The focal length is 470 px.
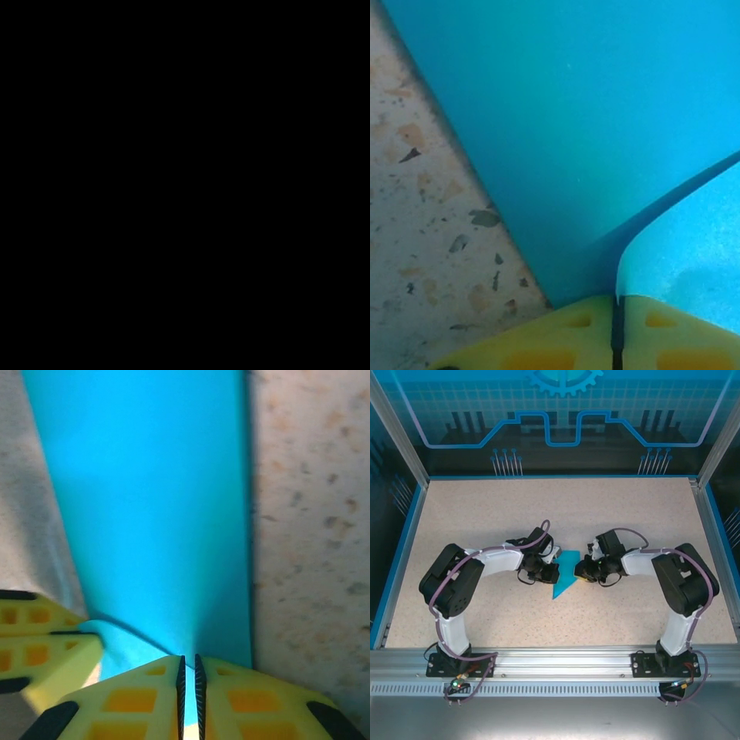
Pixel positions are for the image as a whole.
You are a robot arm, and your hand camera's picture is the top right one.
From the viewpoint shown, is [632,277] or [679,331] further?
[632,277]

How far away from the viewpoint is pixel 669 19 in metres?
0.082

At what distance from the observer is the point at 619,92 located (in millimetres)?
83

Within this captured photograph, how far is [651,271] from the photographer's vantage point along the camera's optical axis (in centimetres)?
9.5

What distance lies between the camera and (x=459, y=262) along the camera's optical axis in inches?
3.27

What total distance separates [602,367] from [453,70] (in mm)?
49

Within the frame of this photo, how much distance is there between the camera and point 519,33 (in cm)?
7.5

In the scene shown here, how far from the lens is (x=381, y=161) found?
7.5cm

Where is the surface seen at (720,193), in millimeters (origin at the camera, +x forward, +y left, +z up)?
(95, -35, -2)

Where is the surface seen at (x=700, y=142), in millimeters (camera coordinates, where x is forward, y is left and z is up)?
(90, -29, 9)

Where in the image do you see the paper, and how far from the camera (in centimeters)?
(624, 41), 8.0 centimeters

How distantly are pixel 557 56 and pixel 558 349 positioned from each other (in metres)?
0.046

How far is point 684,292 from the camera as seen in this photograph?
9.9 centimetres

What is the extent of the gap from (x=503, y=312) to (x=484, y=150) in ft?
0.100

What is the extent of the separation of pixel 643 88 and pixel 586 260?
0.112ft

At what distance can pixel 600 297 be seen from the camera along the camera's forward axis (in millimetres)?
88
